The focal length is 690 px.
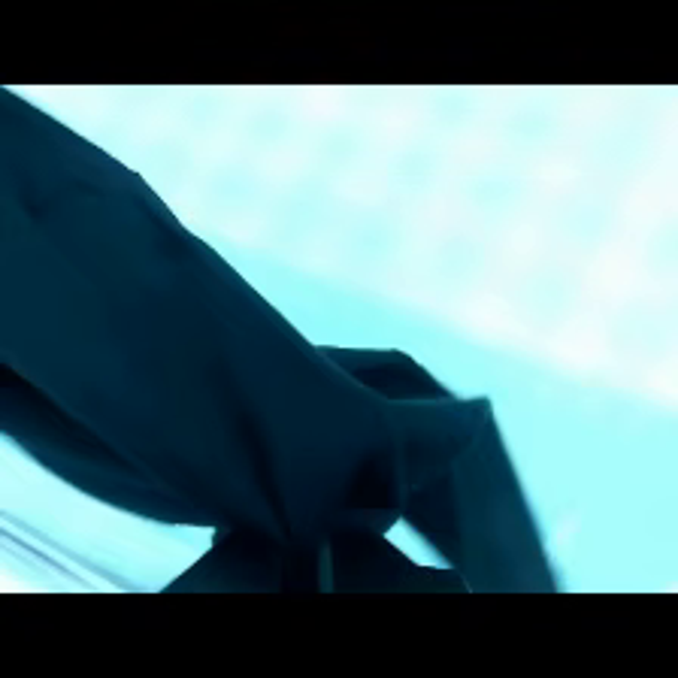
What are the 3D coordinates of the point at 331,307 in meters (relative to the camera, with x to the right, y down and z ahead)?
(0.033, -0.061, 0.611)

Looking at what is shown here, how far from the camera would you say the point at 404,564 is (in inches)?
5.67

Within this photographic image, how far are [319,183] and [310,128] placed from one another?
57 millimetres

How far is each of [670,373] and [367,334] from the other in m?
0.237

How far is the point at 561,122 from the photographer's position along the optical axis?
601 millimetres

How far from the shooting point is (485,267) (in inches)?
23.33

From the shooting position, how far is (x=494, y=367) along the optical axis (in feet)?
1.871

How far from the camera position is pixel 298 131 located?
0.654 meters

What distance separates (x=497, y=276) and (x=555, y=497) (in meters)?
0.188

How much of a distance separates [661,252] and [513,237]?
114 mm

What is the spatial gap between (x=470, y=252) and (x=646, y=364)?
0.166 m

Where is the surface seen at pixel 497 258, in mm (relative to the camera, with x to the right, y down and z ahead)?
(173, -101, 591)

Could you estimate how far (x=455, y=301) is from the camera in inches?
23.31

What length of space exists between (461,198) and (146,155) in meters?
0.307

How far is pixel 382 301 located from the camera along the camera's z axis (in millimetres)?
603

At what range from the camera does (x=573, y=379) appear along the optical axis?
1.807 feet

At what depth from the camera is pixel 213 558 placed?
144mm

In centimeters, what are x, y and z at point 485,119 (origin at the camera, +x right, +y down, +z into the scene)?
(17.0, -22.8, 61.6)
